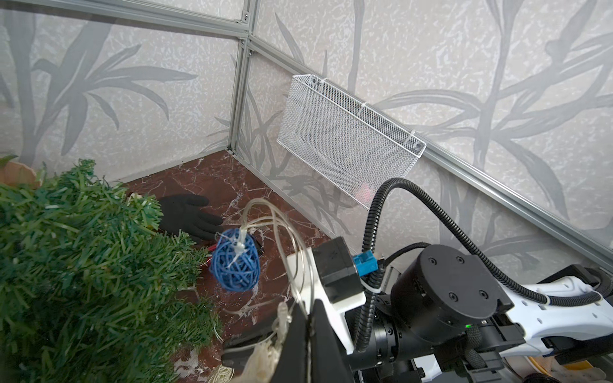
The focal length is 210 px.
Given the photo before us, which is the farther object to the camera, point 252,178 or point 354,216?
point 252,178

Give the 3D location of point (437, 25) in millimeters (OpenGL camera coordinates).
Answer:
(272, 319, -441)

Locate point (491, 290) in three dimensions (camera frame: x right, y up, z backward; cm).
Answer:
(14.5, -7.3, -16.7)

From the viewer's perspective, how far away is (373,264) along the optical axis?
0.508ft

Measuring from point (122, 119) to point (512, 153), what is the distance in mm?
904

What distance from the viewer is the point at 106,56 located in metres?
0.450

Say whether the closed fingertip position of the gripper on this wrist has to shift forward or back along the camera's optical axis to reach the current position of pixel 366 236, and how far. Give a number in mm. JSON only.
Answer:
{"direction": "forward", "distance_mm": 79}

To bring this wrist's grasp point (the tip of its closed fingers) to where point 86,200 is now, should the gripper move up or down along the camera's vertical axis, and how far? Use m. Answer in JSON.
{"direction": "up", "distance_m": 0.043}

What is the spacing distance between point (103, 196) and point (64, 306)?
3.38 inches

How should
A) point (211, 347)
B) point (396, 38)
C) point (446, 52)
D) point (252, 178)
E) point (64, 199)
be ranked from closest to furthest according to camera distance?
point (64, 199)
point (211, 347)
point (446, 52)
point (396, 38)
point (252, 178)

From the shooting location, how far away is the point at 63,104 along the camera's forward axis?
439 millimetres

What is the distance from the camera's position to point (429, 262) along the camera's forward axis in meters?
0.175

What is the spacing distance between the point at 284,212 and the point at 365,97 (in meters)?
0.407

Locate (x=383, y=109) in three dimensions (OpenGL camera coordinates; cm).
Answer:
(20.3, 19.5, -55.5)

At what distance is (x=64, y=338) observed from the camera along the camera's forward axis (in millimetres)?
163

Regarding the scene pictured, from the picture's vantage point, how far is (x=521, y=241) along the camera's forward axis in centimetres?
49.7

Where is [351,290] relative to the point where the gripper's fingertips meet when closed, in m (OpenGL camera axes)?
(0.031, -0.012, -0.049)

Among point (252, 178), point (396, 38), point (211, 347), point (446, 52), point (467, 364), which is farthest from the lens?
point (252, 178)

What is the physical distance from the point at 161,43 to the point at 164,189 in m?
0.349

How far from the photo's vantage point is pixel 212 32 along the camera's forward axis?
0.564m

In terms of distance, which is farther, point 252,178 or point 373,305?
point 252,178

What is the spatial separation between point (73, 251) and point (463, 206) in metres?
0.686

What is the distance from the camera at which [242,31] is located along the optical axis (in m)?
0.631

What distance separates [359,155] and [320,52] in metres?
0.299

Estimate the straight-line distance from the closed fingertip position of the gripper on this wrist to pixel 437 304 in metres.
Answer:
0.119

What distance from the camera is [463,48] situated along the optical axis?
1.418 feet

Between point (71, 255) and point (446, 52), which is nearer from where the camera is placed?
point (71, 255)
